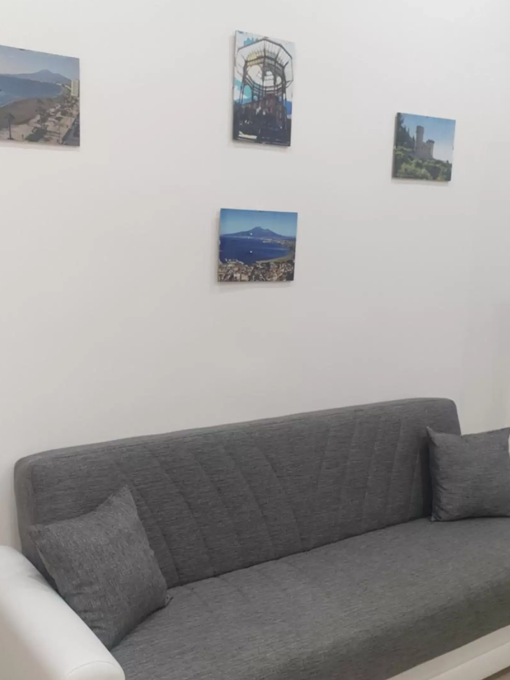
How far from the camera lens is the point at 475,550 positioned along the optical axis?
256 centimetres

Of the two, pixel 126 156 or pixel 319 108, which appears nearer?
pixel 126 156

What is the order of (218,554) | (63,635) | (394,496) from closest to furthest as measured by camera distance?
1. (63,635)
2. (218,554)
3. (394,496)

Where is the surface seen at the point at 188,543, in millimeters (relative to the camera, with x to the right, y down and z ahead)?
(-214, 653, 2291)

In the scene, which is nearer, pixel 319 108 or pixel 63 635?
pixel 63 635

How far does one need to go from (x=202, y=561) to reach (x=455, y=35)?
7.86 feet

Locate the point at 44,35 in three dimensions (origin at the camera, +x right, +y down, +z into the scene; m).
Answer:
(-0.62, -0.89, 2.12)

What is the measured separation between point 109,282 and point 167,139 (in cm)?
51

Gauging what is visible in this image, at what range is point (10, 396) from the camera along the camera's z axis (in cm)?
222

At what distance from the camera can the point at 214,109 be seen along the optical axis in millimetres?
2487

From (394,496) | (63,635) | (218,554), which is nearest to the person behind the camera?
(63,635)

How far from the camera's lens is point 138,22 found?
7.47 ft

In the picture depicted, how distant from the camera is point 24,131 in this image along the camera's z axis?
2.11 metres

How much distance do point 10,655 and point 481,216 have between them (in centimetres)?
271

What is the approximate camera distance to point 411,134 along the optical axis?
9.92 ft

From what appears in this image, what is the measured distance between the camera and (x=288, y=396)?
9.40ft

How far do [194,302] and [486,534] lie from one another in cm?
140

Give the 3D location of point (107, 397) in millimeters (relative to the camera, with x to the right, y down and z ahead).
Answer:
(-499, 195, 2412)

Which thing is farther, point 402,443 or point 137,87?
point 402,443

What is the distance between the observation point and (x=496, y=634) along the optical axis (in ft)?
8.11

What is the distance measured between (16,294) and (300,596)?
50.0 inches

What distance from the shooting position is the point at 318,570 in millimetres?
2378

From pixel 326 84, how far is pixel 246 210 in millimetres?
603
